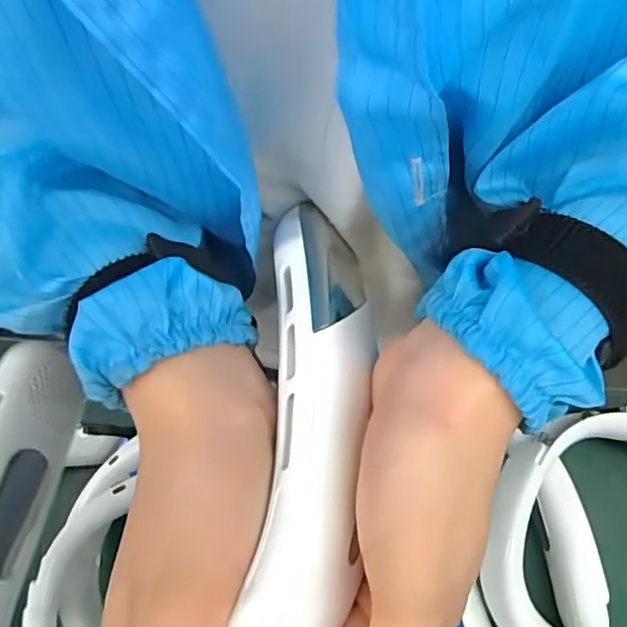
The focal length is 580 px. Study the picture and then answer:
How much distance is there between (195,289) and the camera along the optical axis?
19.8 cm

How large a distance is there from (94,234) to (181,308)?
0.166ft

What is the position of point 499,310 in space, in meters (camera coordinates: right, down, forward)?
(0.053, -0.001, 0.160)

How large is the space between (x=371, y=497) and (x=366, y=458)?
0.011 m

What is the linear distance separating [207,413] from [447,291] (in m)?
0.086

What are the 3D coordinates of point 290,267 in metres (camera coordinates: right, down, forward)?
(-0.009, -0.018, 0.225)

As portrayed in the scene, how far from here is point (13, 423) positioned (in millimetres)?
285

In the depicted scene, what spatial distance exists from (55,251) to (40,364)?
115 millimetres

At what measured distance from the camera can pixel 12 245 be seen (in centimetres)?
20.8

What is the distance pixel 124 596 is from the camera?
167mm

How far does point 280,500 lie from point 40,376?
187mm

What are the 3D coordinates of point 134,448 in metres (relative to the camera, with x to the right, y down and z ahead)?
(-0.140, 0.107, 0.462)

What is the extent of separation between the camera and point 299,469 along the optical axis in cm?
17.4

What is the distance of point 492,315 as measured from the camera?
0.529 ft

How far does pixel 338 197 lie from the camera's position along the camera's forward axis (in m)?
0.224

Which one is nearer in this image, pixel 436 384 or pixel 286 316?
pixel 436 384

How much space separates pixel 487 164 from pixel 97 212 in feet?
0.477

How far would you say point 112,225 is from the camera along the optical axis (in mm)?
221

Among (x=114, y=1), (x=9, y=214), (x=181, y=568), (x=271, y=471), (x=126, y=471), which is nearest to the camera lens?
(x=114, y=1)

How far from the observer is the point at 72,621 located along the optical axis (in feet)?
1.313

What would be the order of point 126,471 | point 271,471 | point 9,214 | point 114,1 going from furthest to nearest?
point 126,471 > point 9,214 > point 271,471 > point 114,1

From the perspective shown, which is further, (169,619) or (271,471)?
(271,471)

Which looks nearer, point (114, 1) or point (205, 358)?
point (114, 1)
